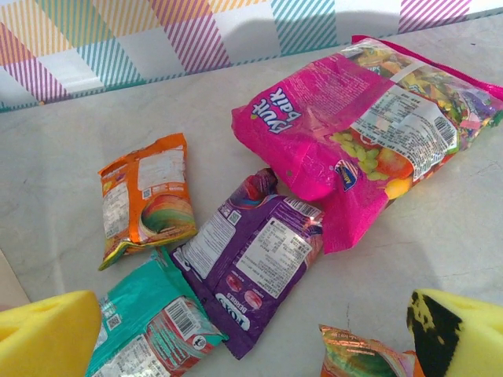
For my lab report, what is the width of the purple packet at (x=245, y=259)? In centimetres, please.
About 14.6 centimetres
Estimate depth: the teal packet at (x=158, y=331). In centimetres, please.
About 27.8 centimetres
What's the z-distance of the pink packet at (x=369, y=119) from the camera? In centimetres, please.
About 31.3 centimetres
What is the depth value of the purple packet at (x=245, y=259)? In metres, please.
About 0.293 metres
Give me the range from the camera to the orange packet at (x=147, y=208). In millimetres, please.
About 352 millimetres
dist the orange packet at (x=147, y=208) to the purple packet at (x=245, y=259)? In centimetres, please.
About 13.5 centimetres
